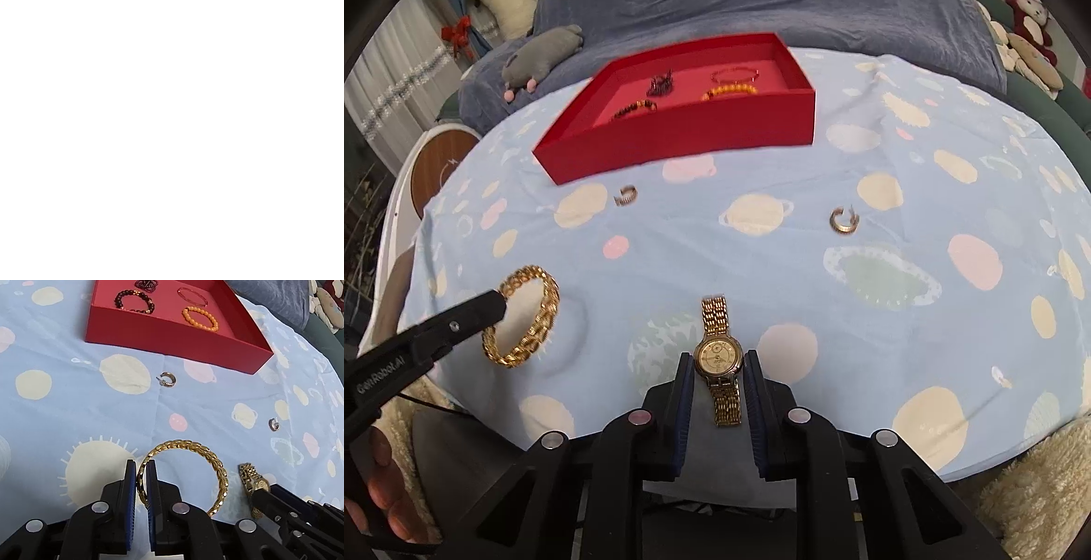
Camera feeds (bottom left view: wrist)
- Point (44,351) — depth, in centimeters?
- 17.7 centimeters
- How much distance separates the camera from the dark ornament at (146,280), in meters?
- 0.308 meters
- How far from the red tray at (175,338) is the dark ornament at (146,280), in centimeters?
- 17.7 centimeters
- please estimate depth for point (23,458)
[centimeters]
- 12.9 centimeters
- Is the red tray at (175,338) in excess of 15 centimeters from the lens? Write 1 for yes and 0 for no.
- 1
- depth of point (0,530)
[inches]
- 3.8 inches
